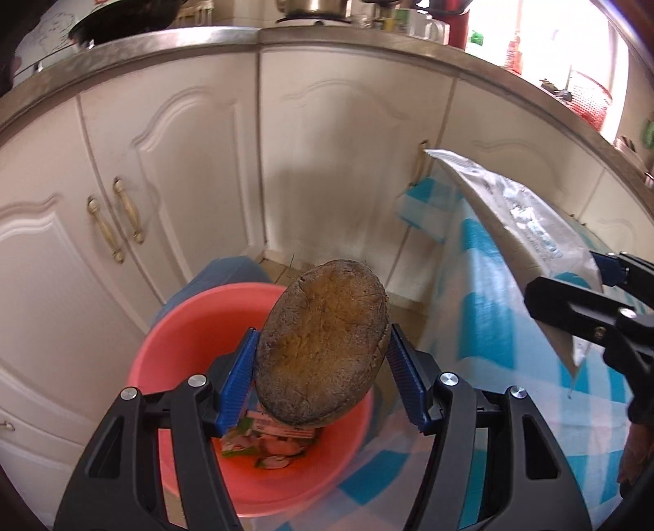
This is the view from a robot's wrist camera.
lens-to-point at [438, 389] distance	0.069m
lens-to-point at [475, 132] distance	0.370m
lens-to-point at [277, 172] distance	0.625m
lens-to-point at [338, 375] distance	0.090m
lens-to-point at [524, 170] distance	0.365m
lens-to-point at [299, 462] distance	0.271m
